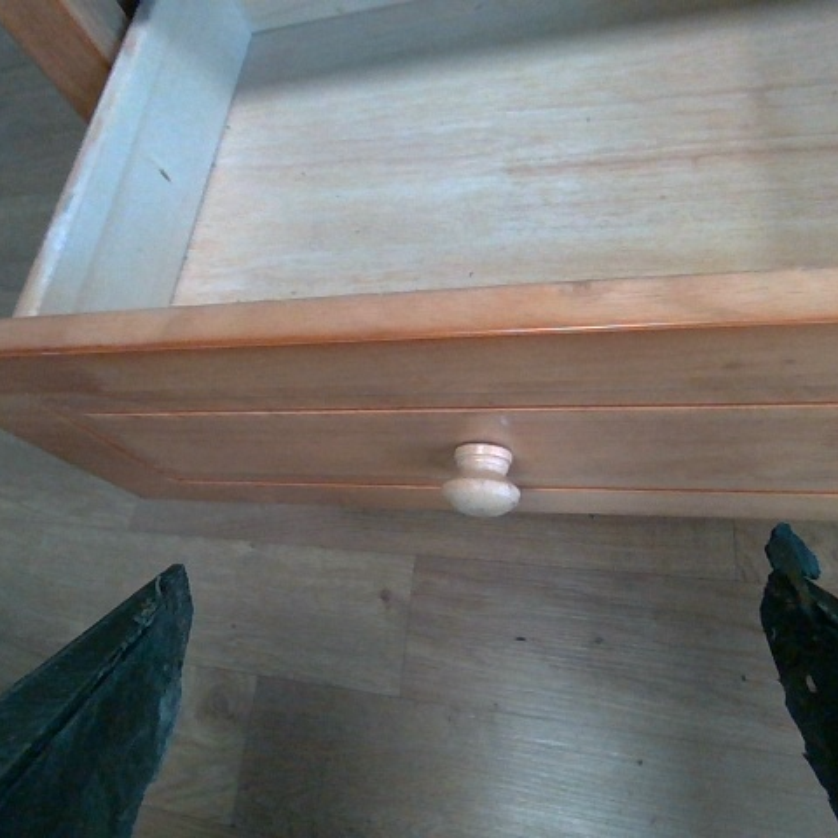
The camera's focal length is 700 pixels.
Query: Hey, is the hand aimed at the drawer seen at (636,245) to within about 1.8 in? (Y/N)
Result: N.
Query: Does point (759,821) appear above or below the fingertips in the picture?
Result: Below.
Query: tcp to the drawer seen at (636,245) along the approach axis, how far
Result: 20.9 cm.
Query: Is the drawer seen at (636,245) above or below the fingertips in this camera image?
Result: Above.
